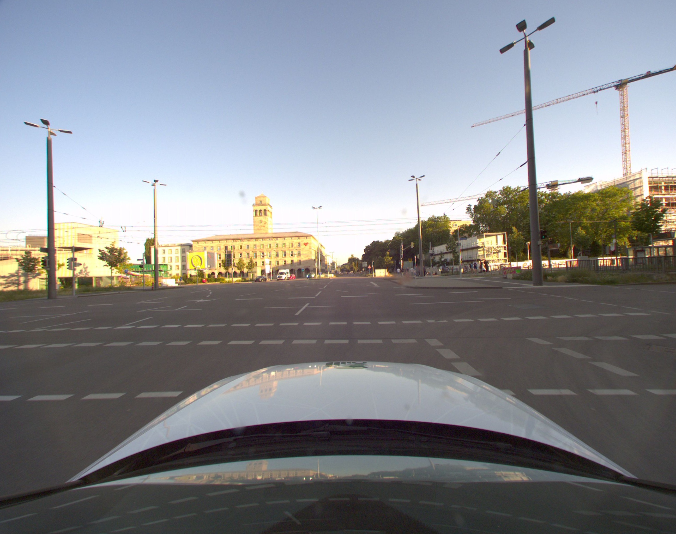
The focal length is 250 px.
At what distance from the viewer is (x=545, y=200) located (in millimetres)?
64698

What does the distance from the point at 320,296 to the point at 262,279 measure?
49.7 meters

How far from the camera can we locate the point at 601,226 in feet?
185

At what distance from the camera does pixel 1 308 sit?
16057 mm

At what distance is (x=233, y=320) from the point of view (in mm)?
8058

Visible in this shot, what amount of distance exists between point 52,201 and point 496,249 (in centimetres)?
6805

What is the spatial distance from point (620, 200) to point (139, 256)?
89629 millimetres

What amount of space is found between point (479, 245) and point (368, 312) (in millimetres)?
58228

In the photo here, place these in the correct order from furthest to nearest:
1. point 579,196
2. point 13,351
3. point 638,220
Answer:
point 579,196 → point 638,220 → point 13,351

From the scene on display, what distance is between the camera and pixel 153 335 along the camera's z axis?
6322mm

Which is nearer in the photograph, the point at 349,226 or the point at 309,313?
the point at 309,313

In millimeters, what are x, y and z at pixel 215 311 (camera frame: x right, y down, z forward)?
(-5010, 1786, 9991)

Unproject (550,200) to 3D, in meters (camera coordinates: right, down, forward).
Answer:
(54.51, -16.73, 66.22)

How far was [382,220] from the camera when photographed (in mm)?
27428

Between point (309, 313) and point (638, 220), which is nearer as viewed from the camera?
point (309, 313)

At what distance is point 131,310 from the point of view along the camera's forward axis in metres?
11.2

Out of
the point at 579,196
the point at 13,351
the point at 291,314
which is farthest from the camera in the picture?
the point at 579,196

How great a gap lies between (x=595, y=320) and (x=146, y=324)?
1259 centimetres

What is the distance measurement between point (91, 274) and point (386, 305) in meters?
70.3

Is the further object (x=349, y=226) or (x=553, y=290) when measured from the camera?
(x=349, y=226)

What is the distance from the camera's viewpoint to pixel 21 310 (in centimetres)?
1416

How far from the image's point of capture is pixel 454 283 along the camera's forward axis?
1741 centimetres

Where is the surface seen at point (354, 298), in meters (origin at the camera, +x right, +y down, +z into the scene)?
(0.57, 1.64, 12.94)
